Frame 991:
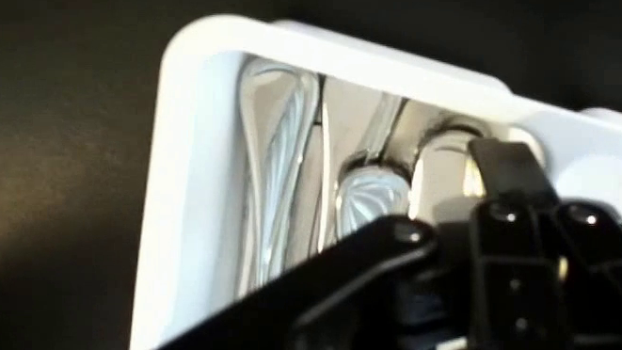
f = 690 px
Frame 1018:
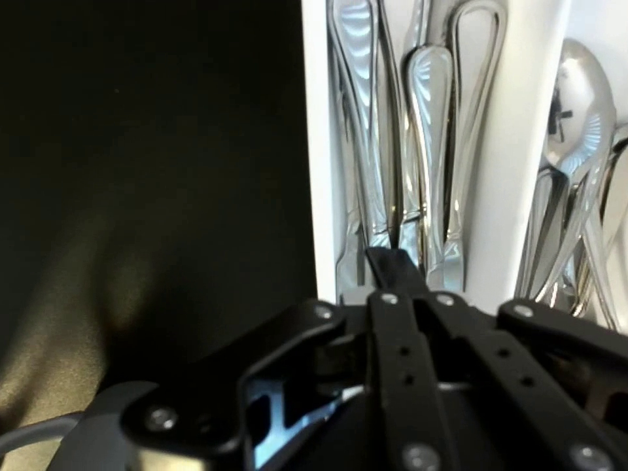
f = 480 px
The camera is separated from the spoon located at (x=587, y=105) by 9.0 inches.
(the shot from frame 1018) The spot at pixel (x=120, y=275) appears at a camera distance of 10.4 inches.
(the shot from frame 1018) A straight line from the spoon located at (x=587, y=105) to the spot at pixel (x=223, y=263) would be 7.9 inches long.
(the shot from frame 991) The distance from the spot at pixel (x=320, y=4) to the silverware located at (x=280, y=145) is 1.7 inches.
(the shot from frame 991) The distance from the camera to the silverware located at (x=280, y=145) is 8.2 inches.
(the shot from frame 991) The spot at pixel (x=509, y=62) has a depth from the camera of 7.8 inches.
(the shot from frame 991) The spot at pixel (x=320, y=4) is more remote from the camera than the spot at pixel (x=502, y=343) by 4.5 inches.
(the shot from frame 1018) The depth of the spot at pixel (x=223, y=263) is 10.6 inches.
